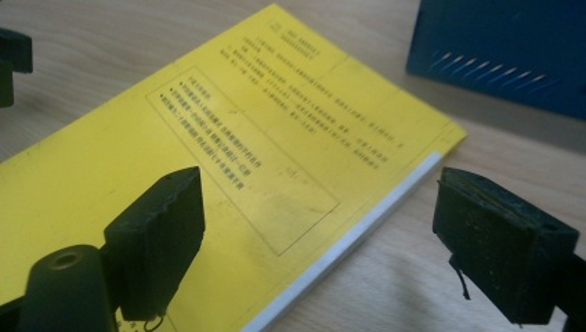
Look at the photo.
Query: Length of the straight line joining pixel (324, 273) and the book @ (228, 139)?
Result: roughly 77 millimeters
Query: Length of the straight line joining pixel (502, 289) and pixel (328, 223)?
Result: roughly 63 millimeters
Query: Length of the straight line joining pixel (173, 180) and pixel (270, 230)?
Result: roughly 53 millimeters
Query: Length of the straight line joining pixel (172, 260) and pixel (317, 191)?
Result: roughly 71 millimeters
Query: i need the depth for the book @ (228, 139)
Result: Depth: 148 millimeters.
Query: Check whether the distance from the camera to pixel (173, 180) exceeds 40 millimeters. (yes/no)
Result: yes
